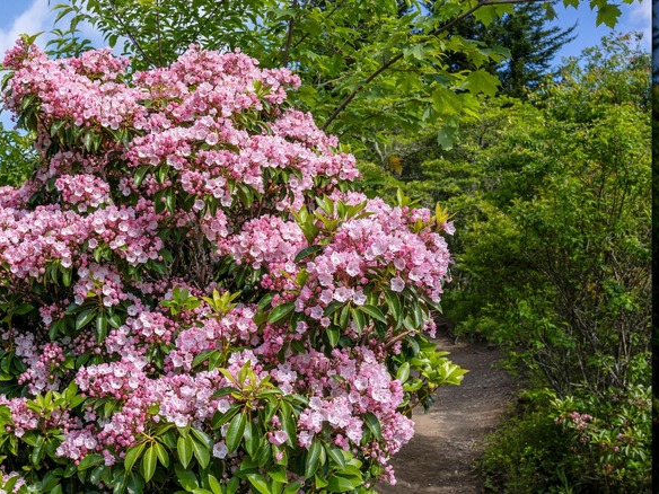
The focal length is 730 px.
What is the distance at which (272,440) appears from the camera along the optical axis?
2.07 metres

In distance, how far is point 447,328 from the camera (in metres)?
10.2

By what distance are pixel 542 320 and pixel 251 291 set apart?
2571 mm

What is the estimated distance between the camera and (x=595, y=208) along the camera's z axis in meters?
4.74

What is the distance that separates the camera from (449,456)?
573 cm

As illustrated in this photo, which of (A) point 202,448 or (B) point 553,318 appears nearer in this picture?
(A) point 202,448

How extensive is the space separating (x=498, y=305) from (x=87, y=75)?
3.69 metres

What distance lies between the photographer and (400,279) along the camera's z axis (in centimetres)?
223

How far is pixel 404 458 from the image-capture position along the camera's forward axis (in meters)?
5.74

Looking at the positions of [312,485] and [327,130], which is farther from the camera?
[327,130]

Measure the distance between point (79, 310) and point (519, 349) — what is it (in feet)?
13.5

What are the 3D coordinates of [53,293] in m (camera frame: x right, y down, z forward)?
(-1.04, 0.18, 2.73)

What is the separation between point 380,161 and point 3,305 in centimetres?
926

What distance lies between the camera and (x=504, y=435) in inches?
209

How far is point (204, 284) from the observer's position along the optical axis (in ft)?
9.39

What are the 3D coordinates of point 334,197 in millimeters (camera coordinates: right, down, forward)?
(21, -206, 3052)

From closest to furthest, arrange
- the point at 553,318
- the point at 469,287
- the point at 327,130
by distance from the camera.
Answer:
the point at 327,130
the point at 553,318
the point at 469,287

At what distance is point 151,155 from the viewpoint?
101 inches

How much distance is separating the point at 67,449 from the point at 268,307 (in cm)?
79

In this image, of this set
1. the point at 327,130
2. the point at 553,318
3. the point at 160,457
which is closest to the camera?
the point at 160,457

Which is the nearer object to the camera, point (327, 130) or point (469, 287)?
point (327, 130)

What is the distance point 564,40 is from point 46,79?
596 inches

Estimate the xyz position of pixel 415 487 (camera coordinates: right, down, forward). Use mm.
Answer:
(601, 1679, 5100)
